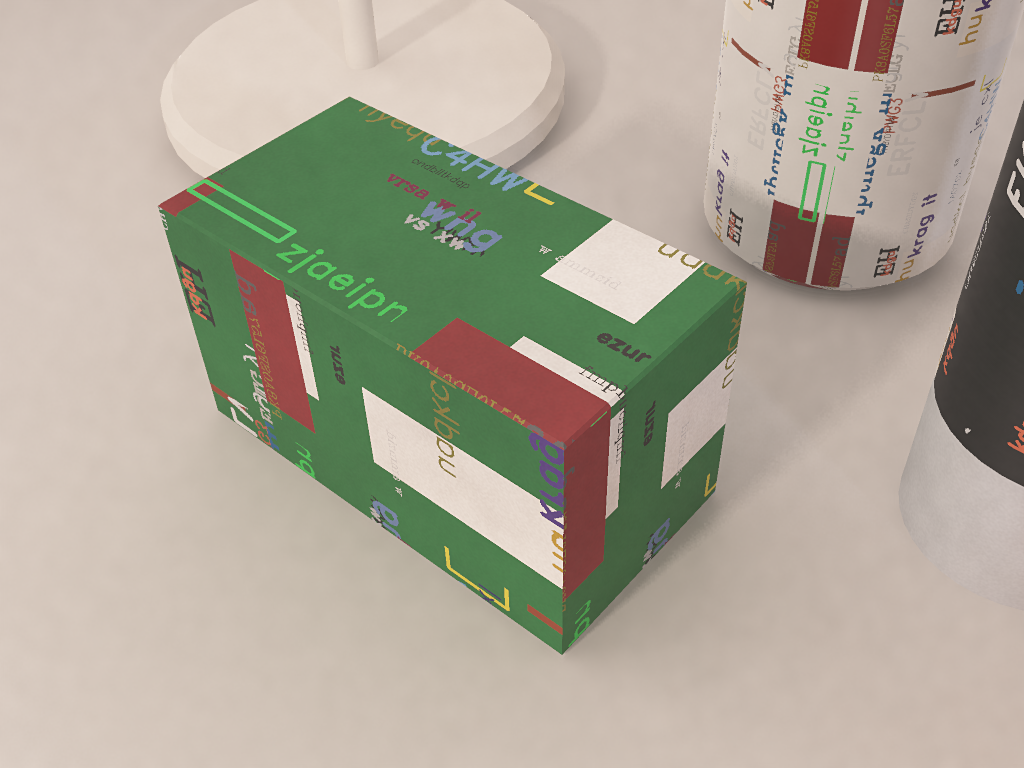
Prompt: Find the distance between point 513,180 and the camera. Report lengths in millimeters.
Response: 279 mm

Prompt: Need depth of point 463,219 from the camera. Report lengths in millimeters.
Response: 268 mm

Prompt: i need the depth for point 482,123
Report lengths in millimeters.
Response: 399 mm

Prompt: Range to point 657,231, in millimeters?
Response: 382 mm

Prompt: What is the depth value of the box at 462,356, in millimeters?
Response: 235 mm

